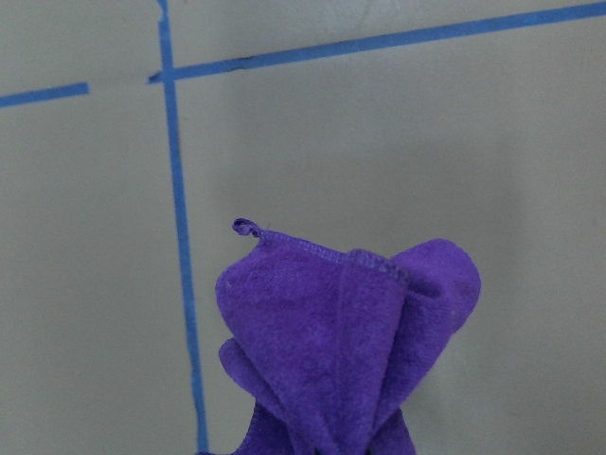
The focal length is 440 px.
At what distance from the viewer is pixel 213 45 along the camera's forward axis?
35.0 centimetres

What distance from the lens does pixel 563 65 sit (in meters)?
0.314

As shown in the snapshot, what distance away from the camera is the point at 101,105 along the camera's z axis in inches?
14.32

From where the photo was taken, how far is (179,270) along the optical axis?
1.167 ft

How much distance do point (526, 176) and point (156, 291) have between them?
0.981 ft

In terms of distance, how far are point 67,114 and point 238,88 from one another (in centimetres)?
14.9

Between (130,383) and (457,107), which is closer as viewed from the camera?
(457,107)

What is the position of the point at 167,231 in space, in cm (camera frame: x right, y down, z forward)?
(-11.2, 0.5, 35.7)

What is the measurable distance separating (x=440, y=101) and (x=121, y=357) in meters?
0.326

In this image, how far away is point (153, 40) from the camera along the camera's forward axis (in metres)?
0.357

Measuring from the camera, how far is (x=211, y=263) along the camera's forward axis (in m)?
0.352

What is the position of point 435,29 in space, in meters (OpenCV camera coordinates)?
(0.097, -0.146, 0.326)

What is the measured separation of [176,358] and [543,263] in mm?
291

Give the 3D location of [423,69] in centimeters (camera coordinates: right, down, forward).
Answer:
(8.9, -11.7, 32.7)

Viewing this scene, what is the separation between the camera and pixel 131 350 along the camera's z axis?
362mm

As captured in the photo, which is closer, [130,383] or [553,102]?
[553,102]

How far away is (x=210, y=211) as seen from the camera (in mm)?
352

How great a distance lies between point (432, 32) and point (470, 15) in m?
0.029

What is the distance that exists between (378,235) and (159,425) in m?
0.236

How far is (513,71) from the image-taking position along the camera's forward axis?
0.318m
